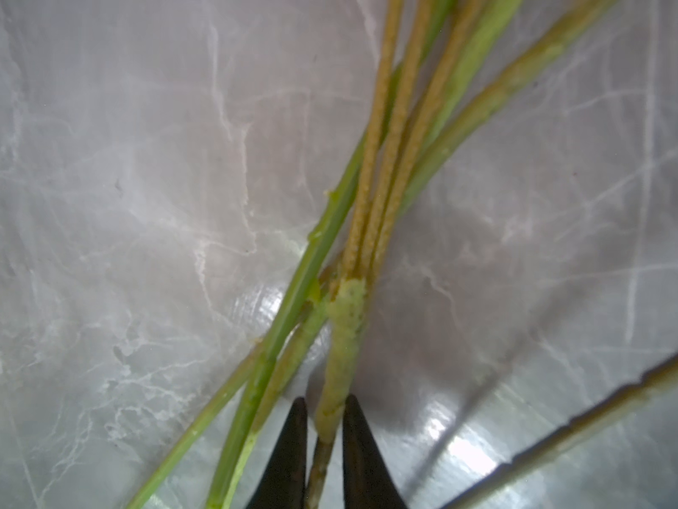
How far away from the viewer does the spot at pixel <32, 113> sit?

~9.9 centimeters.

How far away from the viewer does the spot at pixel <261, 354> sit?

~9.3 centimeters.

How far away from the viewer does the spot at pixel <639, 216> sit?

~7.3 centimeters.

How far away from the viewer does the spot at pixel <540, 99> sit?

~7.2 centimeters.

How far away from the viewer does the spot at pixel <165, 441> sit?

~11.6 centimeters.

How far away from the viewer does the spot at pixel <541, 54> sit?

~7.0 centimeters.

